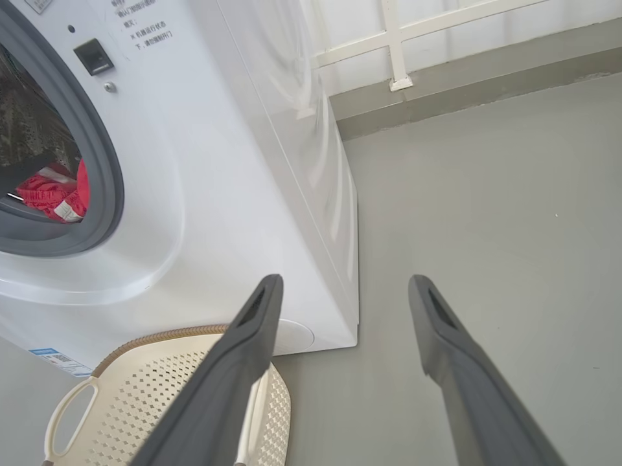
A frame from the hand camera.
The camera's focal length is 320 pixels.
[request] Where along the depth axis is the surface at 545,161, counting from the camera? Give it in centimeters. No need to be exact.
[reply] 69 cm
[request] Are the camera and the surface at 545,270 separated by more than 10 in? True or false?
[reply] true
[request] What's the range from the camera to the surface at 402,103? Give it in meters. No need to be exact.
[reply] 1.01 m
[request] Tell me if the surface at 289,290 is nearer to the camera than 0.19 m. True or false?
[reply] false
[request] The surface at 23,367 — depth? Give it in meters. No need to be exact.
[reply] 0.78 m
